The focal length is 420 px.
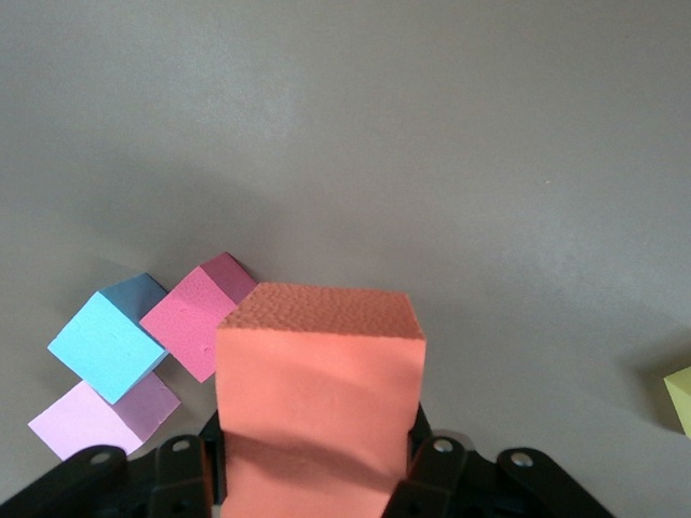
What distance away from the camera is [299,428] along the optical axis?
0.394ft

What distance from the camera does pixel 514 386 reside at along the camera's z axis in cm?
34.9

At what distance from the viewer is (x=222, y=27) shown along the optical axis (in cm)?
29.6

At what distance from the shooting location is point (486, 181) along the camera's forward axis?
314mm

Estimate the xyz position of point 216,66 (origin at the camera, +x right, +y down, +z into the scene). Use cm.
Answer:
(-9.6, -14.3, 30.1)

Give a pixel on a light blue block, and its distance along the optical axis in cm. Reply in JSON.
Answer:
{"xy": [107, 342], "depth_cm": 28.3}

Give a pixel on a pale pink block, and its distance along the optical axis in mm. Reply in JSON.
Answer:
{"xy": [103, 420], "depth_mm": 297}

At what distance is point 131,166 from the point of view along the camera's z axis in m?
0.32

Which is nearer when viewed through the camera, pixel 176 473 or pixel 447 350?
pixel 176 473

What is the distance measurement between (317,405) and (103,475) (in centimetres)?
5.5

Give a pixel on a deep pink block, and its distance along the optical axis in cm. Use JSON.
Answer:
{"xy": [194, 314], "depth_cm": 27.8}

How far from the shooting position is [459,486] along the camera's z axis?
100 mm

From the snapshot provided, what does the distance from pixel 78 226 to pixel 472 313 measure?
0.32m

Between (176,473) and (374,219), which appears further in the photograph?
(374,219)

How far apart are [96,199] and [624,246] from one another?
412 millimetres

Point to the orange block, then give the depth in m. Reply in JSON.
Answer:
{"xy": [319, 378], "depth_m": 0.116}

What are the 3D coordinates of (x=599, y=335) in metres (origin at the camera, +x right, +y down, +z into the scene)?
(0.204, 0.058, 0.338)

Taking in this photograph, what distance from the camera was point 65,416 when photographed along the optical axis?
0.976 ft

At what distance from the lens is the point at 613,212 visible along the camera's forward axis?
12.46 inches

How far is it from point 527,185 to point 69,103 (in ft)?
1.14

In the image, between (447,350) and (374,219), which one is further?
(447,350)
